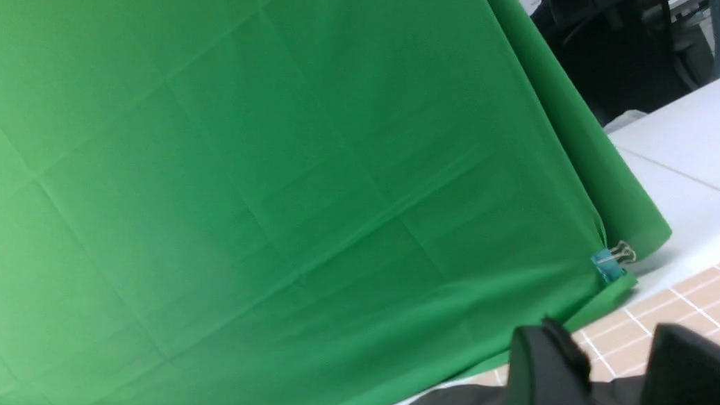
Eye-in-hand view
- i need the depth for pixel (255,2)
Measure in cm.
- 61.9cm
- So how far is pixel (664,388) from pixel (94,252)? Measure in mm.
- 683mm
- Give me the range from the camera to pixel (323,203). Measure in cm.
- 65.5cm
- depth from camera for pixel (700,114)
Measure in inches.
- 41.7in
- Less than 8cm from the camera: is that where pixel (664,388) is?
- no
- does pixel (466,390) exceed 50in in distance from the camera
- no
